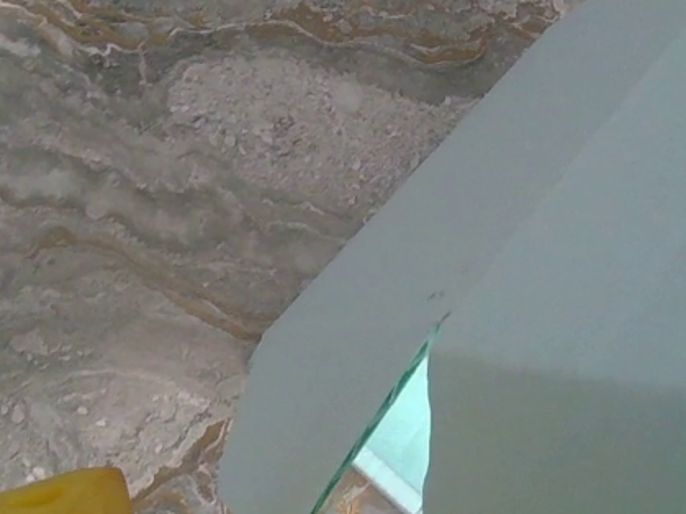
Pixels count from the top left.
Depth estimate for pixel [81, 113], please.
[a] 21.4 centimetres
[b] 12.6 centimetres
[a]

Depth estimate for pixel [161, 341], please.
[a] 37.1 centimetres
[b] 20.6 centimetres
[b]

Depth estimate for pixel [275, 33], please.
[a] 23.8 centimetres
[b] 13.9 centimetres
[a]

